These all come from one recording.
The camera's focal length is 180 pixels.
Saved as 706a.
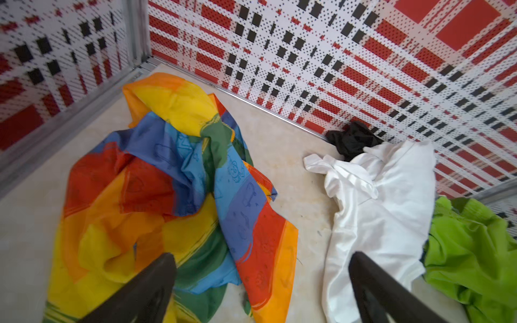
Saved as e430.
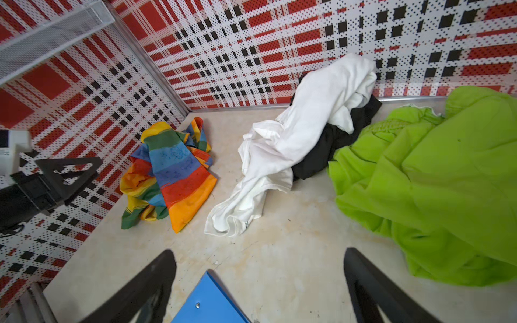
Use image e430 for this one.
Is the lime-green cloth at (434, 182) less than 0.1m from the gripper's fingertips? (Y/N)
N
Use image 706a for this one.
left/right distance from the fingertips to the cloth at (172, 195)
That's 0.105m to the left.
